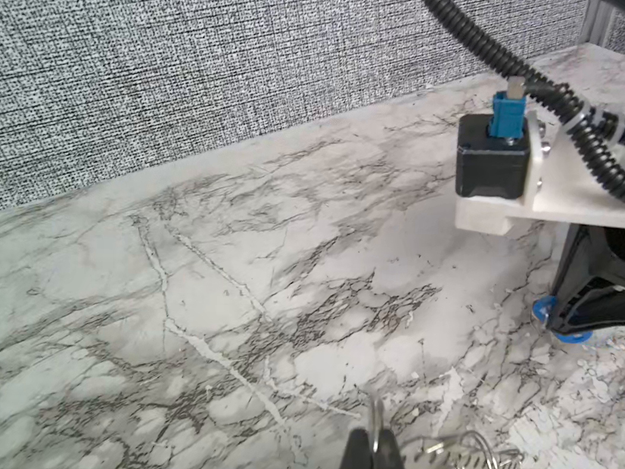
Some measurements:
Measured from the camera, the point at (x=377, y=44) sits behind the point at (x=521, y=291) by 11 inches.
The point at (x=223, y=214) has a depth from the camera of 17 inches.
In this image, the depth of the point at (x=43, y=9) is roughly 17 inches.
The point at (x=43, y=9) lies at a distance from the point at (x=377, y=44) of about 15 inches.
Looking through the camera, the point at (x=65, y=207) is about 18 inches away.
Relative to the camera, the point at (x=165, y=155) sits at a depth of 21 inches.
